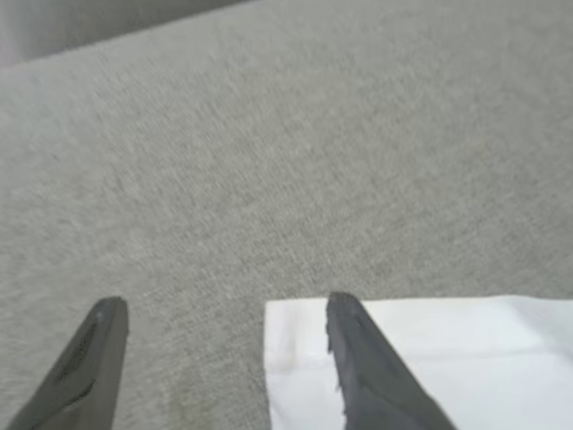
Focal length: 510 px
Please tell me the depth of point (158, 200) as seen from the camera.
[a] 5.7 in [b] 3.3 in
a

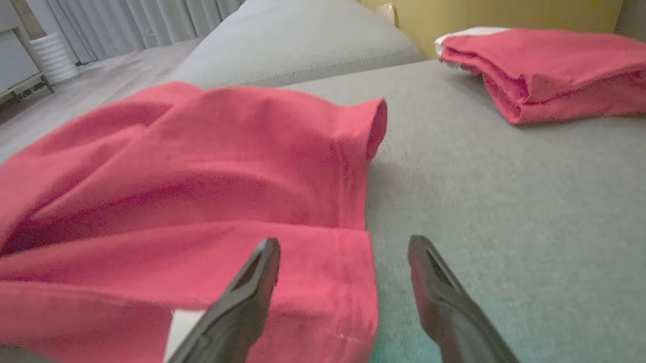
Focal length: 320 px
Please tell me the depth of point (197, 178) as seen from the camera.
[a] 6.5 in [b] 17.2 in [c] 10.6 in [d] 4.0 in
a

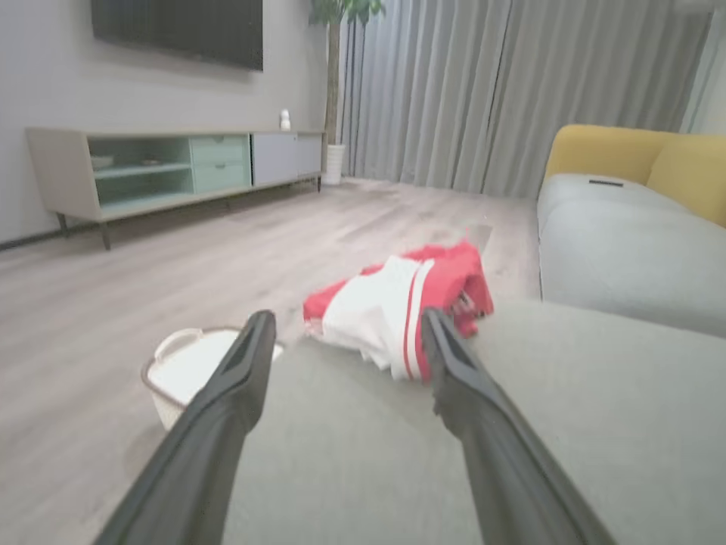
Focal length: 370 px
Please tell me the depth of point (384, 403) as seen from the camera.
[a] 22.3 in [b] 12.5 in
b

